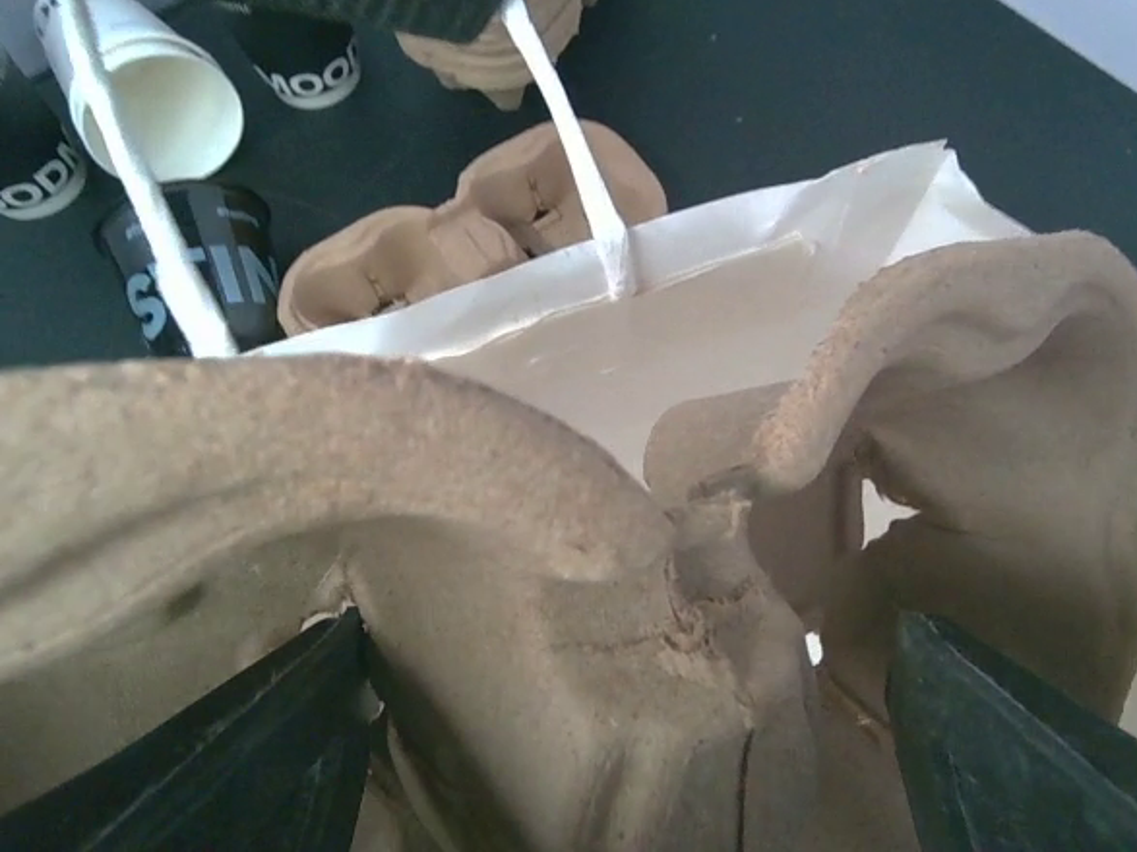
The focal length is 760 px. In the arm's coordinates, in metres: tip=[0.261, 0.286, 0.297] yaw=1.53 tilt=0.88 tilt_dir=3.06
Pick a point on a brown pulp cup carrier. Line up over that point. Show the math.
Brown pulp cup carrier: at (514, 208)
Going straight down, the gripper lands at: (634, 653)
Gap right in the image: about -0.056 m
Gap up in the image: about 0.280 m
Image right, in the arm's axes = (cos(yaw), sin(yaw)) = (cos(1.53), sin(1.53)) = (0.041, 0.999)
Image up, in the arm's axes = (-sin(yaw), cos(yaw)) = (-0.999, 0.041)
Move = gap right * image right + gap up * image up = -0.056 * (0.041, 0.999) + 0.280 * (-0.999, 0.041) = (-0.282, -0.044) m
Goal = tip + move = (0.261, 0.286) + (-0.282, -0.044) = (-0.021, 0.242) m
Length of the move = sqrt((-0.282)^2 + (-0.044)^2) = 0.285 m
Lined up before moving (within 0.02 m)? 0.285 >= 0.02, so no
